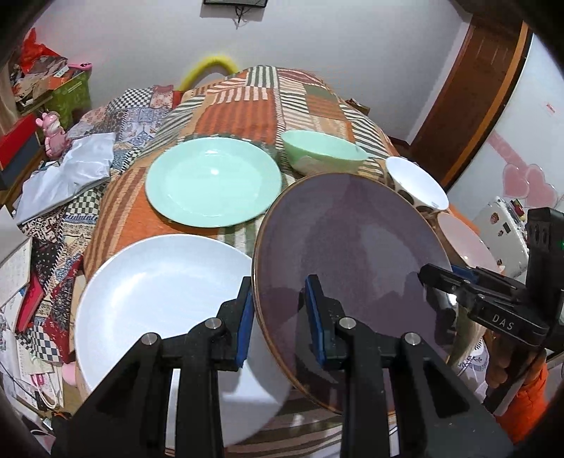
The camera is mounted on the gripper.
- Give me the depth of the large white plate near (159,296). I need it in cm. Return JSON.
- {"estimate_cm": 16.6}
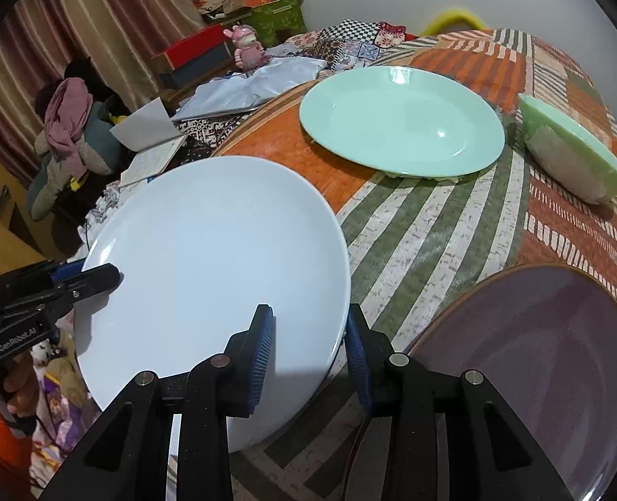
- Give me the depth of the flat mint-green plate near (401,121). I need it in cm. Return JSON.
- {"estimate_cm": 19.0}
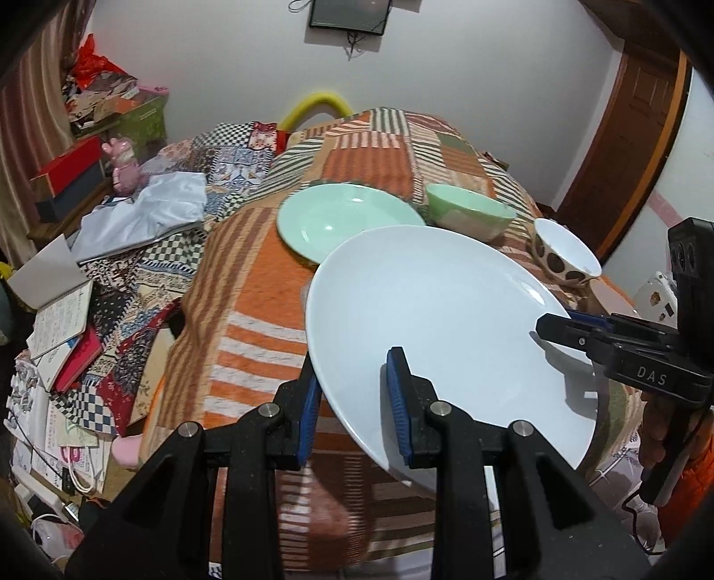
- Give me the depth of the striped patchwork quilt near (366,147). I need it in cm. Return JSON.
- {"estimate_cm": 55.0}
